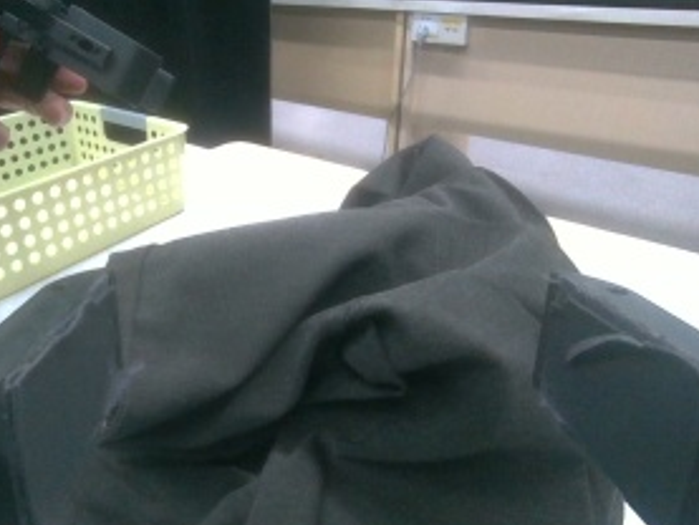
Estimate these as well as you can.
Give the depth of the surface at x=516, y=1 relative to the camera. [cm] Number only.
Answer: 138.1
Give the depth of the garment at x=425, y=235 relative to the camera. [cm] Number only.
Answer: 22.5
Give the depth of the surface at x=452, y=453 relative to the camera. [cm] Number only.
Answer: 18.3
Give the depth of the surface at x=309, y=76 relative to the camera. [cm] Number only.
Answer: 190.3
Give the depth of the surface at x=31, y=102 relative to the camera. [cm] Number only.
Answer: 27.6
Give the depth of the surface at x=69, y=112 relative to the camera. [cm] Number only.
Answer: 29.2
